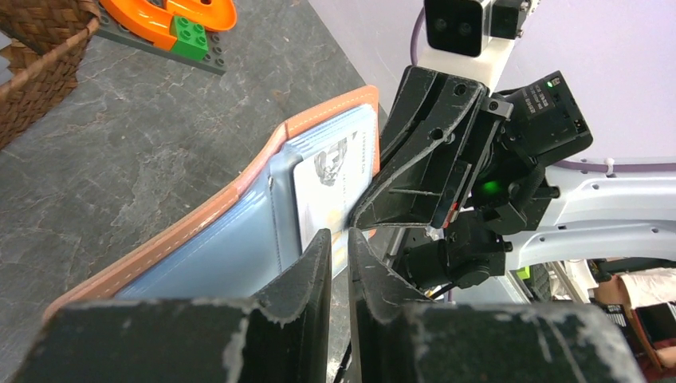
| d_depth(the green brick at 190,40, the point at 375,171) (centimetres) | 14 |
| depth reading for the point at 432,265 (centimetres) | 47 |
| the point at 100,209 depth (from camera) (centimetres) | 25 |
| the point at 146,96 depth value (centimetres) | 31 |
